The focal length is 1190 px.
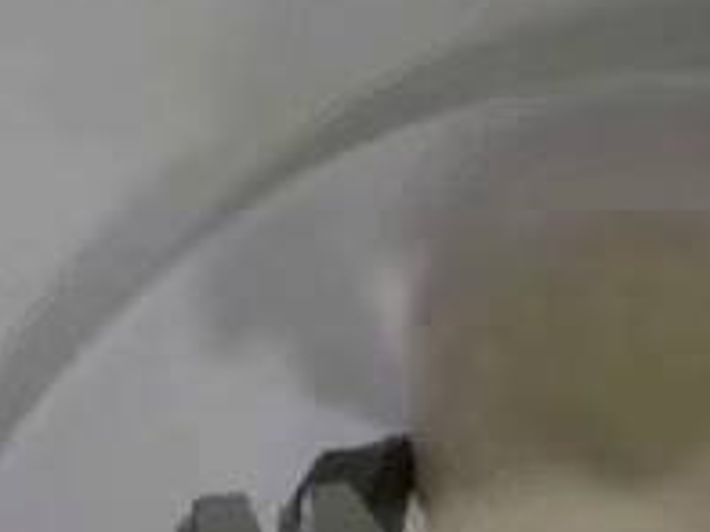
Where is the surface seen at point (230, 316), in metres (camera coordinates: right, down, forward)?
(-0.022, 0.009, 0.234)

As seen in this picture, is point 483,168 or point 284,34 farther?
point 284,34

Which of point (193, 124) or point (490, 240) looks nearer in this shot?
point (490, 240)

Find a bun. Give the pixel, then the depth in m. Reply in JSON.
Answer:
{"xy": [617, 345], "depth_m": 0.232}

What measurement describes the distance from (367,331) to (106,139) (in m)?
0.071

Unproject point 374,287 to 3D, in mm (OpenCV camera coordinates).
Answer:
(5, 4, 233)

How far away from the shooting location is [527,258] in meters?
0.231

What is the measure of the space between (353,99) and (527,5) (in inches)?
1.66

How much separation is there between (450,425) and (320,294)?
0.121 feet

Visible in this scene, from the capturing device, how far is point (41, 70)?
262 millimetres

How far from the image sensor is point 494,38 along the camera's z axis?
0.250 m

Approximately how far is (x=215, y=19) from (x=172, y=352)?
2.84 inches

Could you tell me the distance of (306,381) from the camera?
0.780 feet

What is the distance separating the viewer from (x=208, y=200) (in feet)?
0.842

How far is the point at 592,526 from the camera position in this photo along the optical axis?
0.237m

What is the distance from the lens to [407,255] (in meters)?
0.231

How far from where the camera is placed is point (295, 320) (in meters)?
0.234
